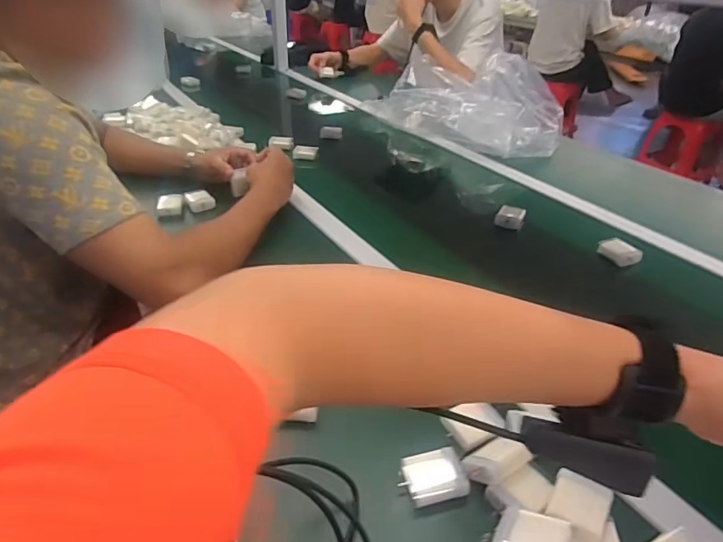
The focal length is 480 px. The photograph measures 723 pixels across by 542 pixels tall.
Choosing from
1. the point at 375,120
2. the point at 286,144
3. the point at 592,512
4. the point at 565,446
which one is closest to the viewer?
the point at 565,446

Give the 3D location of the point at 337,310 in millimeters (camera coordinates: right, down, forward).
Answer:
(-11, 18, 221)

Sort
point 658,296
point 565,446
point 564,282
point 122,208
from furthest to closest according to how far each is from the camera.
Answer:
point 564,282
point 658,296
point 122,208
point 565,446

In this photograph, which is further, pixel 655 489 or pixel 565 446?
pixel 655 489

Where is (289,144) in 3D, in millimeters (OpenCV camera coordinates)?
(-164, -288, 1107)

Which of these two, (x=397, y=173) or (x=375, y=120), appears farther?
(x=397, y=173)

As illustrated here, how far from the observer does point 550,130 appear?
1.189 metres

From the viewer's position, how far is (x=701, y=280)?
698 mm

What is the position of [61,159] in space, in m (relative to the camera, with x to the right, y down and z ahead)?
(-0.330, -0.122, 0.532)

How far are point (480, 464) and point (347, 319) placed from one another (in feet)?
0.883

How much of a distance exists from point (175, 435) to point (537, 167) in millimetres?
1181

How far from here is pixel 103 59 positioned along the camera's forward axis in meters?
0.855

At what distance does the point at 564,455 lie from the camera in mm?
282

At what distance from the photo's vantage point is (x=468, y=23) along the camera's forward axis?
1645 mm

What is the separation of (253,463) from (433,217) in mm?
1879

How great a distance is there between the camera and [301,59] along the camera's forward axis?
2.038 metres

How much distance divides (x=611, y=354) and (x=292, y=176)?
665 mm

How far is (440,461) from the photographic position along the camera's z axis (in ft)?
1.409

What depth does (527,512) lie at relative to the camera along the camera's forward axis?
0.375m

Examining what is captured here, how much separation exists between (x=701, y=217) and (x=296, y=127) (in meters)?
1.434

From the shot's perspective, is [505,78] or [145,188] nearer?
[145,188]

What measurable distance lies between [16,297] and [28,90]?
28.2cm

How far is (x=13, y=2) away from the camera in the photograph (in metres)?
0.674
